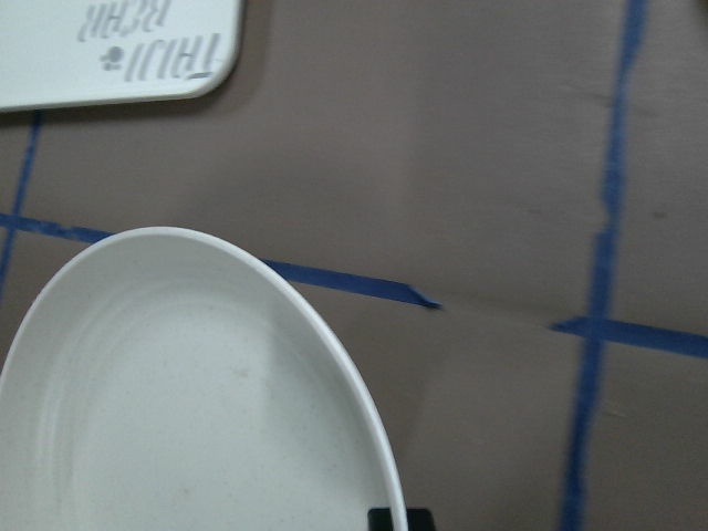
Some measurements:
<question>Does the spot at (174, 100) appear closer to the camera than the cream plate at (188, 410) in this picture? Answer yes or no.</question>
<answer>No.</answer>
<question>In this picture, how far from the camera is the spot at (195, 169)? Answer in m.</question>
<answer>About 0.328 meters.</answer>
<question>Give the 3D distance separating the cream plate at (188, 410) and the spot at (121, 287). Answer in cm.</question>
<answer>About 5.6 centimeters.</answer>
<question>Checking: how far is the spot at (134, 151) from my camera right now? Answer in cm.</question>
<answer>About 34.6 centimeters.</answer>
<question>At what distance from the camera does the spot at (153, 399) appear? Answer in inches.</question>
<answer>About 8.3 inches.</answer>
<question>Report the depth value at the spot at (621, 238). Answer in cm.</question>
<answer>About 24.2 centimeters.</answer>
